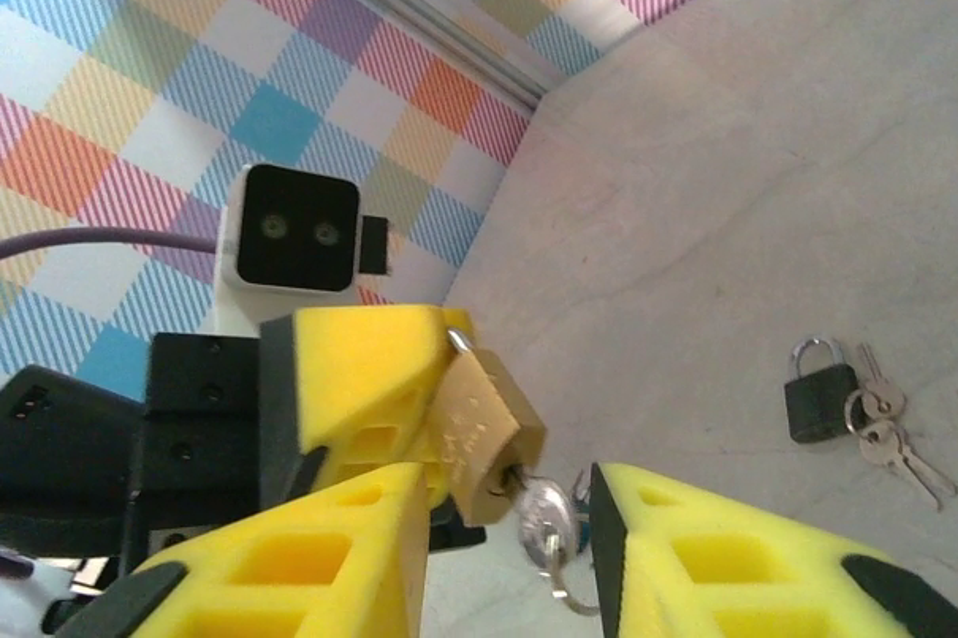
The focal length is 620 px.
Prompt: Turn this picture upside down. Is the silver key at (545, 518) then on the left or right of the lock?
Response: right

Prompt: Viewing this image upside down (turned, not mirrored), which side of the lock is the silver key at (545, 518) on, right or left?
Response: right

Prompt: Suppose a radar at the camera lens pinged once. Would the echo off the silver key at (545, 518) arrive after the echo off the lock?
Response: no

